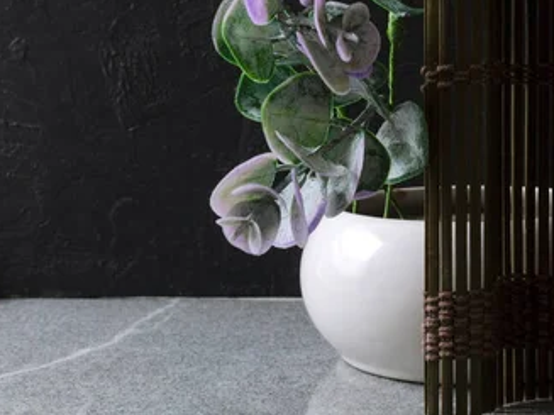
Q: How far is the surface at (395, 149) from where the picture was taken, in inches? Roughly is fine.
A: About 36 inches.
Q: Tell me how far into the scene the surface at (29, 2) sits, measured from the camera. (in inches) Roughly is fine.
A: About 46 inches.
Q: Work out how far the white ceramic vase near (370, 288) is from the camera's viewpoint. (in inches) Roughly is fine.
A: About 36 inches.
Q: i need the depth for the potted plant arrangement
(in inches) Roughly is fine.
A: About 36 inches.
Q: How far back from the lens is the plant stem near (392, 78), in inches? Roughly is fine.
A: About 37 inches.
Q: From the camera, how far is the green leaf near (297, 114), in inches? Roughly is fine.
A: About 35 inches.
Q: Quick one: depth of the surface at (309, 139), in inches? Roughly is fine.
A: About 35 inches.
